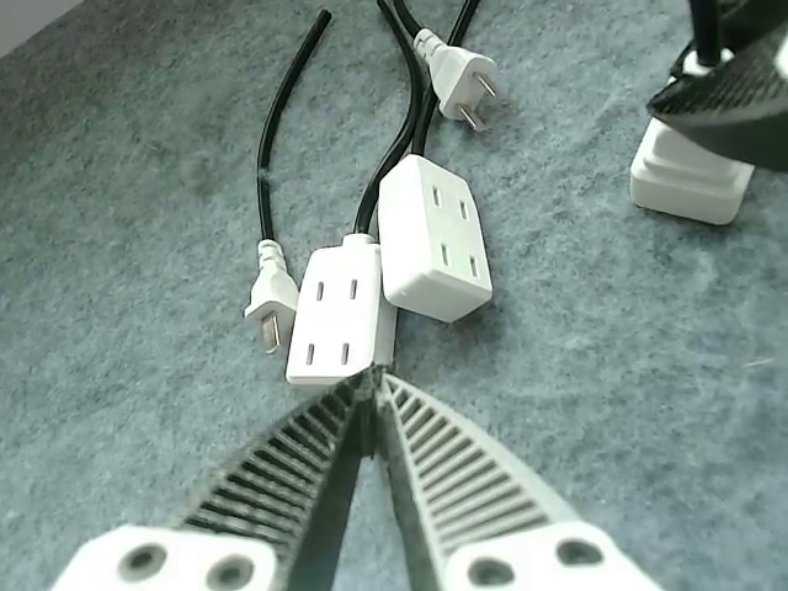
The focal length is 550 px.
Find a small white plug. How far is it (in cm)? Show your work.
Location: (275, 292)
Opposite edges: (252, 293), (295, 301)
Size in pixels = sqrt((295 - 252)**2 + (301 - 293)**2) = 44 px
True size ~ 1.5 cm
Distance = focal length * true size / size in pixels = 550 * 1.5 / 44 = 18.8 cm
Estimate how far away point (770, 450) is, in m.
0.137
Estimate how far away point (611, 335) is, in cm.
16.1
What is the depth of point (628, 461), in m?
0.148
